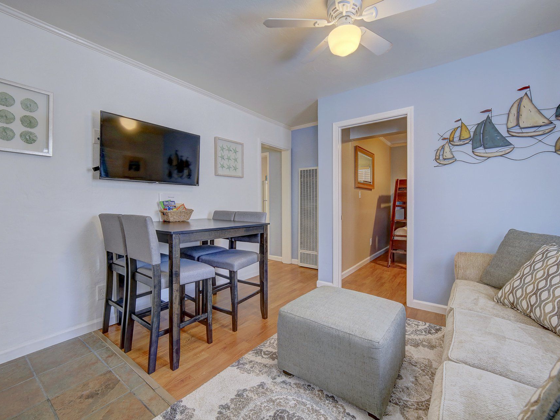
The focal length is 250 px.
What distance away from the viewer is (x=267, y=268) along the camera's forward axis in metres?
2.28

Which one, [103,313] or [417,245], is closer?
[103,313]

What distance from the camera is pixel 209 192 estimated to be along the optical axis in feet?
9.80

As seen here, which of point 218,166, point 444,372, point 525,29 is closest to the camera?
point 444,372

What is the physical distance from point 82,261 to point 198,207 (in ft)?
3.91

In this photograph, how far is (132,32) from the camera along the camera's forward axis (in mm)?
1881

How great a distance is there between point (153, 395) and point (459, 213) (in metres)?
2.81

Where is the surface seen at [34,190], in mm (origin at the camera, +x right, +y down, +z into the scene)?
(-1762, -139, 1732)

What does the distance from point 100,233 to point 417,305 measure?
10.1ft

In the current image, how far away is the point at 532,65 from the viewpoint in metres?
2.11

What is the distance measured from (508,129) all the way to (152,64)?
3214 millimetres

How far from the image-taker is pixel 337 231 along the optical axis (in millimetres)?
3108

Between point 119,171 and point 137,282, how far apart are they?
37.0 inches

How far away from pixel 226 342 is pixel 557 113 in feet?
10.2

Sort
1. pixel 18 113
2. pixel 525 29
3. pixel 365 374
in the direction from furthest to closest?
pixel 525 29
pixel 18 113
pixel 365 374

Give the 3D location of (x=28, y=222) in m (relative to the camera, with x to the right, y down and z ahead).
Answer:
(-1.79, 0.09, 1.71)

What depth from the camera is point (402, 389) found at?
56.5 inches

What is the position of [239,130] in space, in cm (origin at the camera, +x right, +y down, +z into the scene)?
(-56, -108, 339)

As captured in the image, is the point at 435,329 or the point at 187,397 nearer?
the point at 187,397

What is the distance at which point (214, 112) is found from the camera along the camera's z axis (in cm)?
306

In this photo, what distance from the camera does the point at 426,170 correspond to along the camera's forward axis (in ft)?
8.39

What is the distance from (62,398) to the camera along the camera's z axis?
135cm

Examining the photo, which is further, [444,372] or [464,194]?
[464,194]
